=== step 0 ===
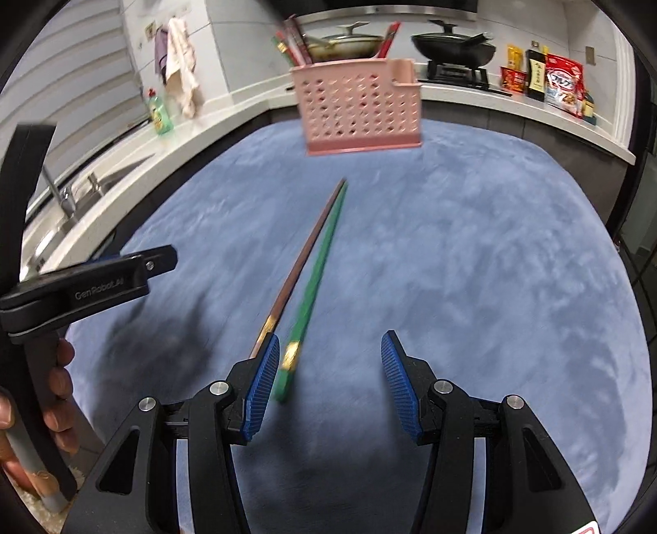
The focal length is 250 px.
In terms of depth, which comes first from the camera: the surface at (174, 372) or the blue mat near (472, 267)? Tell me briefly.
The surface at (174, 372) is nearer the lens.
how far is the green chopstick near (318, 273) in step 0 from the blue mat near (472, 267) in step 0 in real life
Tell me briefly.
About 12.5 cm.
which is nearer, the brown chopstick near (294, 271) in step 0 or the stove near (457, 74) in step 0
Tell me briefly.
The brown chopstick is in front.
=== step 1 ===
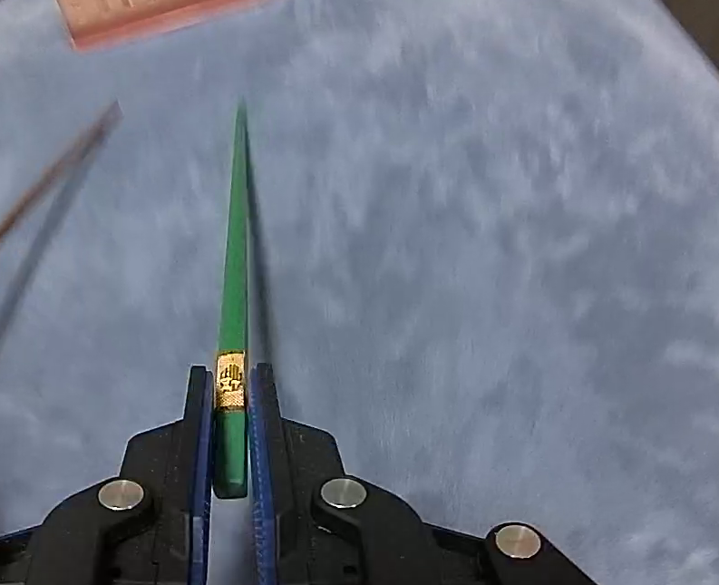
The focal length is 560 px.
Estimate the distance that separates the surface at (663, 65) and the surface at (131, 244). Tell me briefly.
About 33.0 cm apart.
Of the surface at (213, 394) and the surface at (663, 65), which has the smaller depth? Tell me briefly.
It's the surface at (213, 394).
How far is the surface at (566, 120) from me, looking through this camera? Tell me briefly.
It's roughly 27.1 cm from the lens.
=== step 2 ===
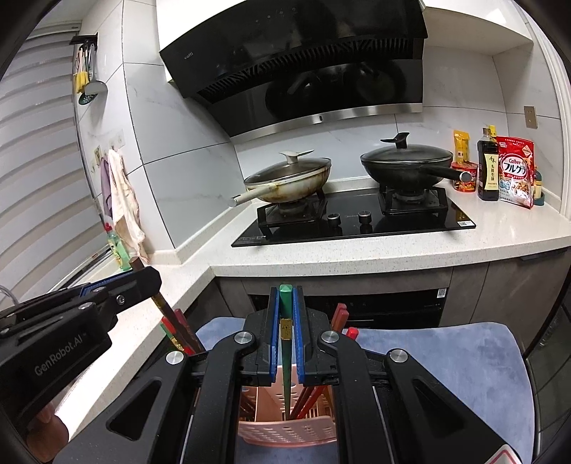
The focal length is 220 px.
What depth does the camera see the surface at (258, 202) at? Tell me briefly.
The depth is 113.8 cm.
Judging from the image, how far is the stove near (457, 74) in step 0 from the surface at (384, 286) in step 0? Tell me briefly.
Looks like 94.6 cm.
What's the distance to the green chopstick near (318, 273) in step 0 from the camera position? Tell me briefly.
About 19.8 cm from the camera.
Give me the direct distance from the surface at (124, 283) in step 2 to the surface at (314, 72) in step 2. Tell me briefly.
That's roughly 86.2 cm.
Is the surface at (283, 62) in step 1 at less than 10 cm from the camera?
No
